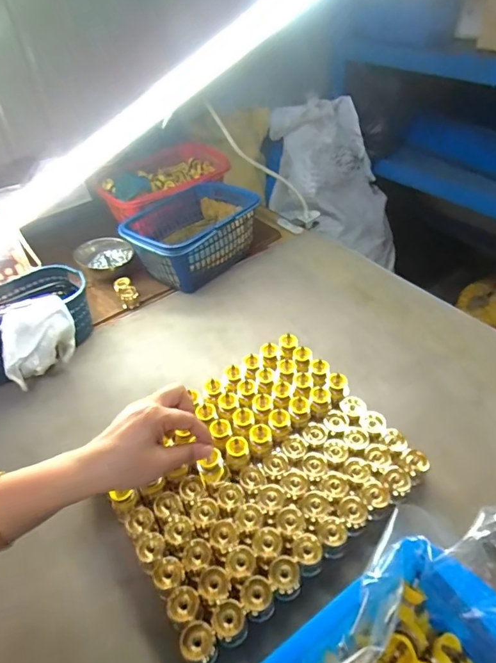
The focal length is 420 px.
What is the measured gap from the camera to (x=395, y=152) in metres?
1.22

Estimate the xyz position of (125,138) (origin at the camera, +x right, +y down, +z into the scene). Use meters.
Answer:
(-0.193, -0.304, 0.661)

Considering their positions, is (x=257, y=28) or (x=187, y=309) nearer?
(x=257, y=28)

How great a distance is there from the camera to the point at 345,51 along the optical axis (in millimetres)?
1184

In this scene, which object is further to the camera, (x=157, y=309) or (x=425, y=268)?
(x=425, y=268)

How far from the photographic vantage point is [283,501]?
46.4cm

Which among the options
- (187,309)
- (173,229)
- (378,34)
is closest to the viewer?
(187,309)

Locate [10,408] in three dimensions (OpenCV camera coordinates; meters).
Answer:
(-0.346, 0.112, 0.614)

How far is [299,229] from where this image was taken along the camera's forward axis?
94.9 cm

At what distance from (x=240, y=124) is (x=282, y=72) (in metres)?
0.18

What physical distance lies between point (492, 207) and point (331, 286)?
26.80 inches

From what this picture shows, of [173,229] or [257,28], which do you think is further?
[173,229]

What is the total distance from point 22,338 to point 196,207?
436mm

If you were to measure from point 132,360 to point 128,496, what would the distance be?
24.9cm

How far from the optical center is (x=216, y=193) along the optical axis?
0.87 meters

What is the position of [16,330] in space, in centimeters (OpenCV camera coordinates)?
(-32.9, -0.2, 59.7)

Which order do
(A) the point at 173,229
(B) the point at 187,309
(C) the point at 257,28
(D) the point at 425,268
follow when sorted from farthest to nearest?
(D) the point at 425,268 > (A) the point at 173,229 > (B) the point at 187,309 > (C) the point at 257,28

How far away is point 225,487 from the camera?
47.7 centimetres

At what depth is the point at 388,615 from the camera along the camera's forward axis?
29.3cm

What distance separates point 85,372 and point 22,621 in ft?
1.06

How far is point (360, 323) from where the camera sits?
673mm

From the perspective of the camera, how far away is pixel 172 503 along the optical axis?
0.47 m

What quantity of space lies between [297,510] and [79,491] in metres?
0.23
